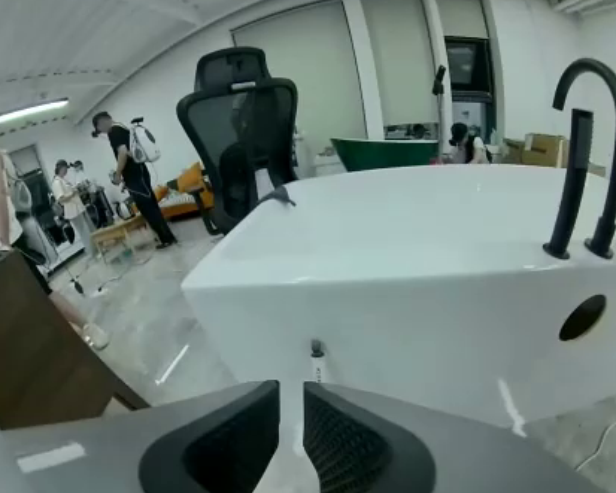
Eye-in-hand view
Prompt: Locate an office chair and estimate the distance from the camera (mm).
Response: column 248, row 121, 854 mm

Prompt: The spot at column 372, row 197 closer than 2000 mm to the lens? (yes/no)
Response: Yes.

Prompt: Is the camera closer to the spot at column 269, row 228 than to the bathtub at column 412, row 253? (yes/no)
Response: No.

